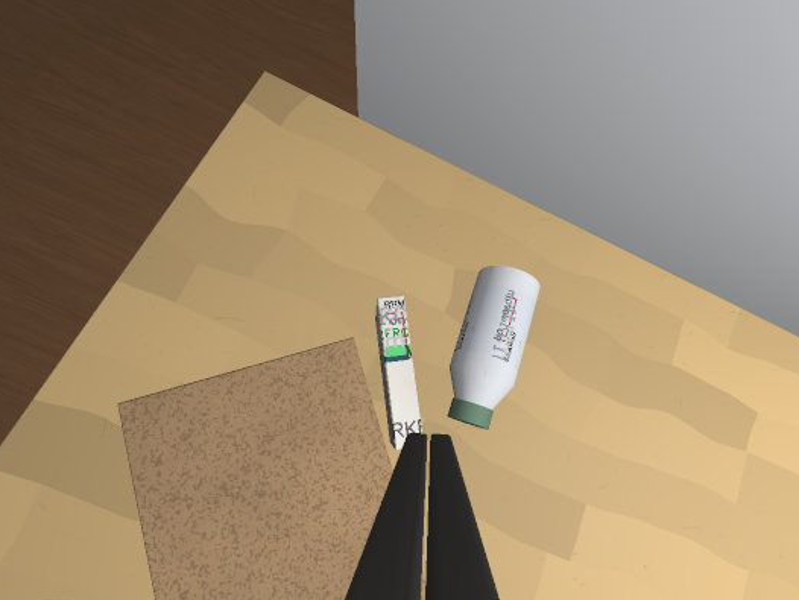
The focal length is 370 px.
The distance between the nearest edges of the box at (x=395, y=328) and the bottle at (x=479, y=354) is 0.9 in.
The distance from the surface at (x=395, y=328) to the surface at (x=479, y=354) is 2.4 in.
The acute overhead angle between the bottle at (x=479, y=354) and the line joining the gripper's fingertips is 74°.
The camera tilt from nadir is 17°.
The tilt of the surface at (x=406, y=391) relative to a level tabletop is 1°.
